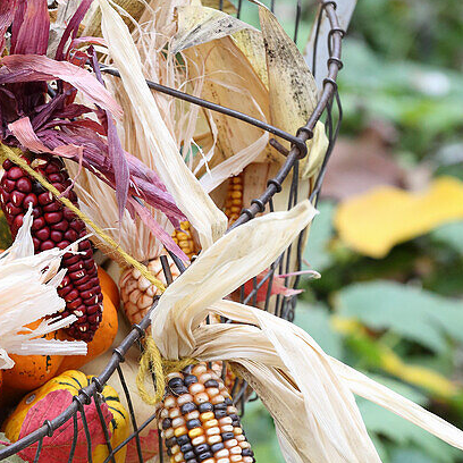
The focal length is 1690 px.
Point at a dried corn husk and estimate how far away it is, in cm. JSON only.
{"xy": [317, 429], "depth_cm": 99.0}
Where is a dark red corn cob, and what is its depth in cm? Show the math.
Position in the image: (56, 236)
Edge pixels: (10, 161), (98, 326)
Size in pixels = √((98 − 10)² + (326 − 161)²) = 187 px
Actual size ≈ 11.4 cm
Depth = focal length × actual size / size in pixels = 1690 × 11.4 / 187 = 103.0 cm
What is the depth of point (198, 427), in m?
1.01
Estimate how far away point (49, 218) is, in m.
1.02
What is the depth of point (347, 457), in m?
0.97
